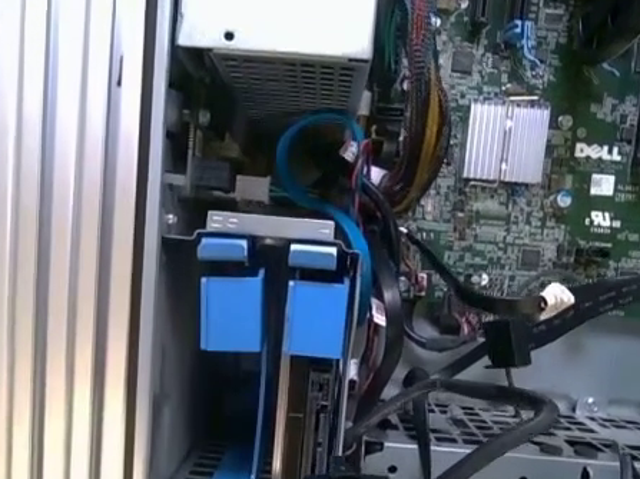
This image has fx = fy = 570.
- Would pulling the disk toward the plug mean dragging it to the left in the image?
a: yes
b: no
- b
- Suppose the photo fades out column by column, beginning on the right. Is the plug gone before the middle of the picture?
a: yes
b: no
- a
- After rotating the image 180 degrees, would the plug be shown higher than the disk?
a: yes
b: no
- b
